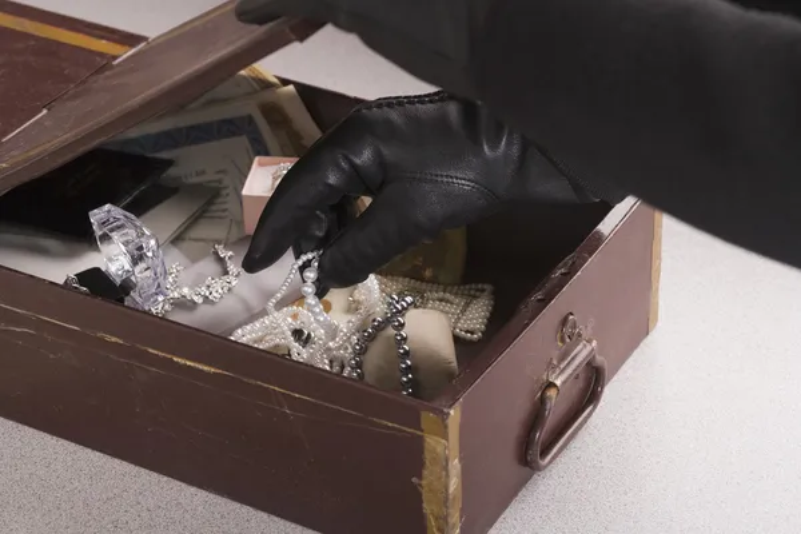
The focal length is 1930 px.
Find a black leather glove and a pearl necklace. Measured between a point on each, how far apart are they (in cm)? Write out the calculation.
Black leather glove: pixel (402, 183), depth ≈ 102.6 cm
Pearl necklace: pixel (311, 321), depth ≈ 107.8 cm
Difference in the image plane ≈ 9.0 cm
Depth difference = 107.8 - 102.6 = 5.2 cm
Distance = √(difference in the image plane² + depth difference²) = √(9.0² + 5.2²) = 10.4 cm
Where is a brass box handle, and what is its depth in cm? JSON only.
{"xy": [552, 394], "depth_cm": 100.3}
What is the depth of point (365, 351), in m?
1.060
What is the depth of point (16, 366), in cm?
105.2
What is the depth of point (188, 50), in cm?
98.8
